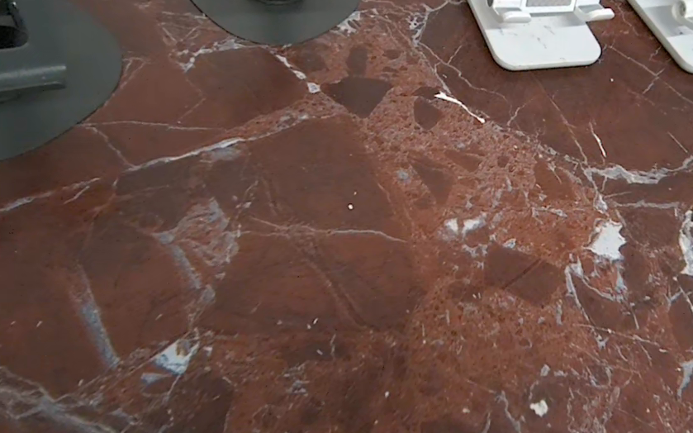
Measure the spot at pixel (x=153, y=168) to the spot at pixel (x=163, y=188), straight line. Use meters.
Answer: ~0.010 m
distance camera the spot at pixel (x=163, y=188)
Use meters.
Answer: ~0.230 m
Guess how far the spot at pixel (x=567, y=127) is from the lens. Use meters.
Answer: ~0.261 m
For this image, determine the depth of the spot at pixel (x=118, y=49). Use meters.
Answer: ~0.260 m
